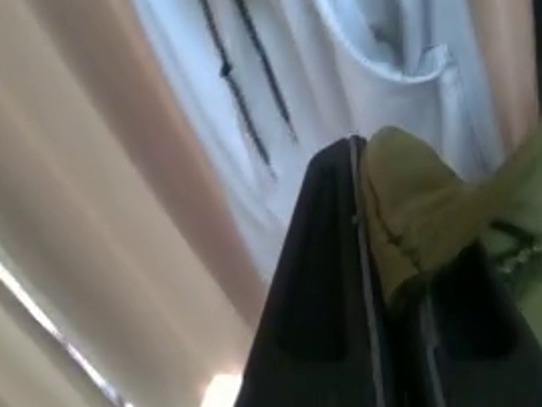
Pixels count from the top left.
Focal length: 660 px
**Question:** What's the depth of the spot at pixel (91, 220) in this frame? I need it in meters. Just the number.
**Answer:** 0.824

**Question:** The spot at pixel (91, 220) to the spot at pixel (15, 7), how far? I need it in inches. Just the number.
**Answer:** 10.8

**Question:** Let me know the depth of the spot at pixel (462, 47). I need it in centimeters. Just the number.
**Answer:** 38.5

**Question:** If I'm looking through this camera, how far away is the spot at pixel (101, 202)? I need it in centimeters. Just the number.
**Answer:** 81.7

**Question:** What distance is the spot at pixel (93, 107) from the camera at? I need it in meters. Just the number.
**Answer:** 0.745

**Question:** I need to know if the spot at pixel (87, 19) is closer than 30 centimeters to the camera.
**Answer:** No

